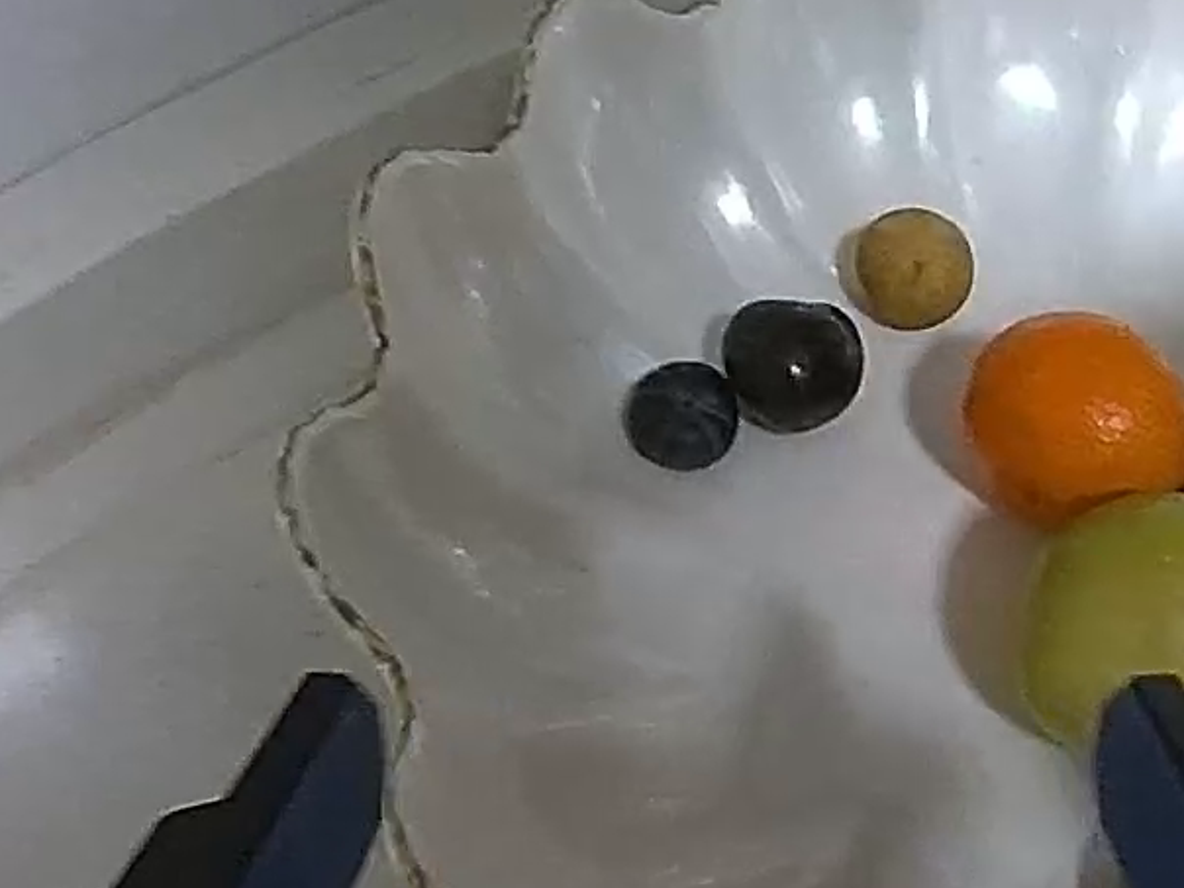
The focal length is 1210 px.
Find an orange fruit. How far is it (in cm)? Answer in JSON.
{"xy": [1073, 412], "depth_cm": 21.2}
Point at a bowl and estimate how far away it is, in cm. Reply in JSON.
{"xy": [726, 765], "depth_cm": 20.2}
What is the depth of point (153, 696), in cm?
21.8
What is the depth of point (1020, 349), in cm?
21.8
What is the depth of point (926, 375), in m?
0.263
